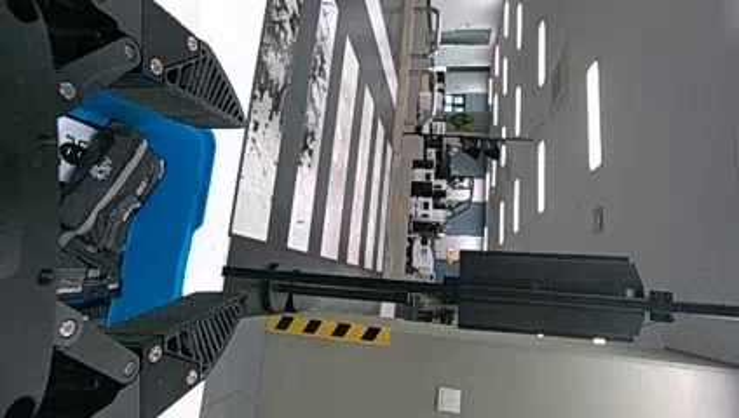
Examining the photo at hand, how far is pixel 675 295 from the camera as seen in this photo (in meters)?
2.67

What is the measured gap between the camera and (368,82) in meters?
4.89

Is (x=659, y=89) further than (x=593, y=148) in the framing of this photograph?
No

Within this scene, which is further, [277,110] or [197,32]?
[277,110]

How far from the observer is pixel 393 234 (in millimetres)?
6990

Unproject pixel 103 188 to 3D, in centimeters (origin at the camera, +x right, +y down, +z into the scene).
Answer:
(-24.3, -1.7, 33.7)

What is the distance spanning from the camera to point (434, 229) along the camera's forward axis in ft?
26.30

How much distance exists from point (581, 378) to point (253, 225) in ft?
6.63

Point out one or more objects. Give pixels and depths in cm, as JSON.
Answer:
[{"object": "small pale emblem", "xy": [101, 168], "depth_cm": 33.4}]

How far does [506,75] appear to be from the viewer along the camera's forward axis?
7.28 metres

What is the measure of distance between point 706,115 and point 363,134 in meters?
3.25

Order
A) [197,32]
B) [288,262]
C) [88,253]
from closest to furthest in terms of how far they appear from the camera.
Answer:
[88,253]
[197,32]
[288,262]

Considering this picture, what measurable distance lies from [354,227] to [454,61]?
5131 millimetres

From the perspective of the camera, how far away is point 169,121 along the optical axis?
41.2cm

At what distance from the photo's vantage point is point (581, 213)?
4355 millimetres

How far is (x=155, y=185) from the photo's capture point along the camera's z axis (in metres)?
0.40

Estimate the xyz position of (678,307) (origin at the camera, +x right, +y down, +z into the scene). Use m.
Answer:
(1.116, 0.367, 1.376)

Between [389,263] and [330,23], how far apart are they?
4.46m
